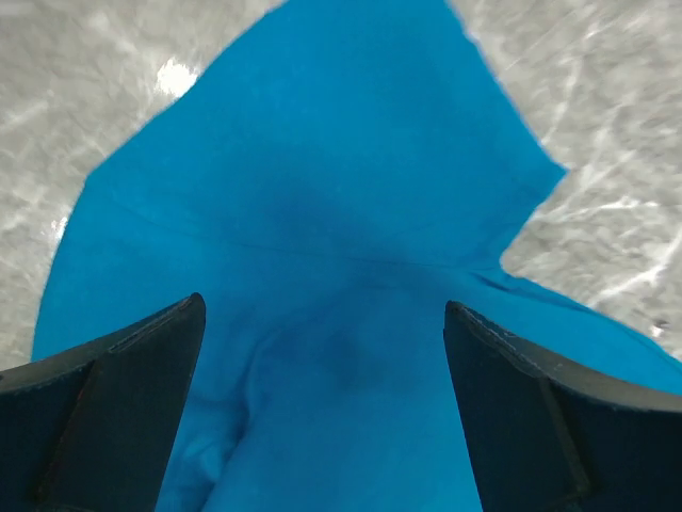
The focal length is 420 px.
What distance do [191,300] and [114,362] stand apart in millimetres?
50

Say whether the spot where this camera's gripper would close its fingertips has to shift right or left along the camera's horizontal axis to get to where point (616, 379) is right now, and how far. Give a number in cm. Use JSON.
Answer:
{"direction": "right", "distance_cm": 6.0}

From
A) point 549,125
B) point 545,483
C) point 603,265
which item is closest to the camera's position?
point 545,483

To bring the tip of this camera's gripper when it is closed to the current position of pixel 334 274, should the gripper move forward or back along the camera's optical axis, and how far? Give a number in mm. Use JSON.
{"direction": "forward", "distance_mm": 79}

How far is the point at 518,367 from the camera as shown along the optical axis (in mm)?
87

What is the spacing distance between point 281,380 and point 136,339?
0.137m

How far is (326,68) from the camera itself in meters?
0.208

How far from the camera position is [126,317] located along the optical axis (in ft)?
0.690

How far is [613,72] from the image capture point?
0.785 feet

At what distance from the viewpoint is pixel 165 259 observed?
0.209 metres

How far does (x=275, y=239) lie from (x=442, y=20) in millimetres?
143

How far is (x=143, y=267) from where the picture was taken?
208 mm

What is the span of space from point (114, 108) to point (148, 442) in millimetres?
156

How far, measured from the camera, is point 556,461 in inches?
2.83

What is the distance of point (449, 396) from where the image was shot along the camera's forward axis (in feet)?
0.844

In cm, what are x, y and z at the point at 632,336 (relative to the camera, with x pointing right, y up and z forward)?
(19.6, -5.2, 27.6)

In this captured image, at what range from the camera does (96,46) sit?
18.8 centimetres

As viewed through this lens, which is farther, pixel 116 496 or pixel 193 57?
pixel 193 57

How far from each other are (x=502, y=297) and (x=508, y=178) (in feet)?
0.230

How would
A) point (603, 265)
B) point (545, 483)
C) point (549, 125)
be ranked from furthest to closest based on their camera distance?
point (603, 265) → point (549, 125) → point (545, 483)

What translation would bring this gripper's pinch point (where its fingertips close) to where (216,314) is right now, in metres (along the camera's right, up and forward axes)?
(-0.059, -0.011, 0.070)

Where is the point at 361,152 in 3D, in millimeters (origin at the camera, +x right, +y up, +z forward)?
(12, 56, 219)

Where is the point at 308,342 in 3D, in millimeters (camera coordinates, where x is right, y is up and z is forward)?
(-17, -47, 232)

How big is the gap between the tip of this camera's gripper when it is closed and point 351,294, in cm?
8.5

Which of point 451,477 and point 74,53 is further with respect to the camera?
point 451,477

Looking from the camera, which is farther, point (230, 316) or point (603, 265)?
point (603, 265)

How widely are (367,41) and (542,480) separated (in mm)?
202
